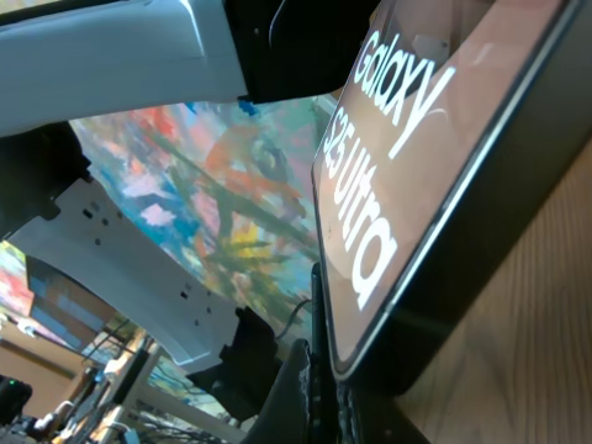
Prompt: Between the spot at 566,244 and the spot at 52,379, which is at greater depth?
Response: the spot at 52,379

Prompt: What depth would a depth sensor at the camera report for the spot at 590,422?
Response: 23.9cm

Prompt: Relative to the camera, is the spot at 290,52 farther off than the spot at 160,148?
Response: no

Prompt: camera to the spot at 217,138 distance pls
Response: 100.6cm

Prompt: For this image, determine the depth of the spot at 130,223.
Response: 33.6cm

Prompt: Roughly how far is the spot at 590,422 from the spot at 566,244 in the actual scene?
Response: 14.4cm

